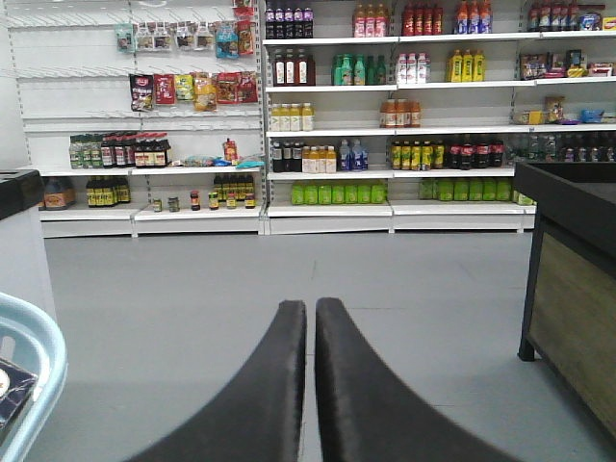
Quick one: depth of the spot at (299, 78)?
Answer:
Its depth is about 320.1 centimetres.
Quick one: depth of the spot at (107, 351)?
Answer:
Its depth is about 195.0 centimetres.
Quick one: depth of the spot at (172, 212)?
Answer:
Its depth is about 342.3 centimetres.
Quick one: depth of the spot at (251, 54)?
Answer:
Its depth is about 343.9 centimetres.
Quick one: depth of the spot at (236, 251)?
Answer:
Its depth is about 305.1 centimetres.
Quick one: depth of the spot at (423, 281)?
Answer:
Its depth is about 255.6 centimetres.
